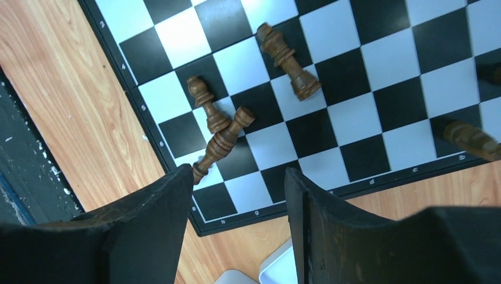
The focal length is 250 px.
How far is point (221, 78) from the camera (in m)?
0.184
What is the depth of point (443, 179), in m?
0.205
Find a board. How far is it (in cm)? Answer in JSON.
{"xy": [391, 53], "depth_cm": 16.5}
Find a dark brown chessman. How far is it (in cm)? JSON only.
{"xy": [305, 83], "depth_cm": 16.4}
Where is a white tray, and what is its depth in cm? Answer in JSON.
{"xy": [277, 269], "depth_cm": 24.8}
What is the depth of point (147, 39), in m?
0.181
